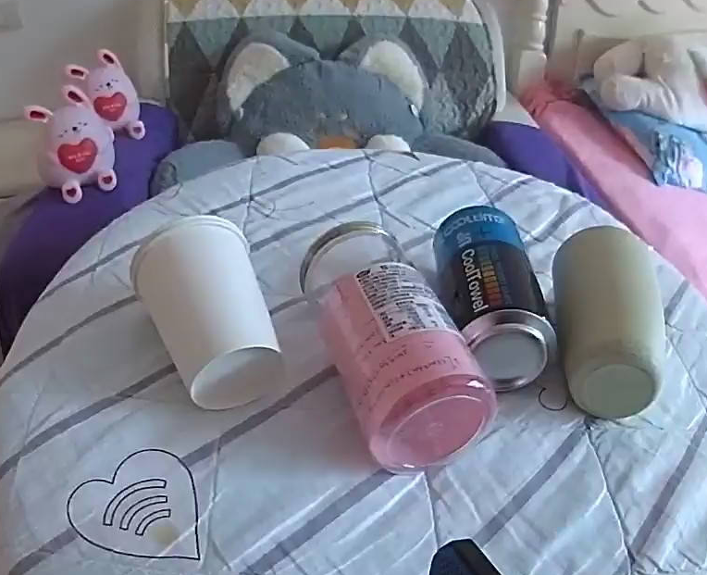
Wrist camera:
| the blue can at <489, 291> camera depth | 32.1 cm |
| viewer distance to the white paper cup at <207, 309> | 28.4 cm |
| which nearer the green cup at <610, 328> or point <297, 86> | The green cup at <610, 328> |
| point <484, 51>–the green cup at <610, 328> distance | 97.9 cm |
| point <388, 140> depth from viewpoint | 100.3 cm |
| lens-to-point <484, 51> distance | 112.6 cm |
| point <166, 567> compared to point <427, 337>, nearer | Point <166, 567> |
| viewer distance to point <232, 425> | 29.1 cm |
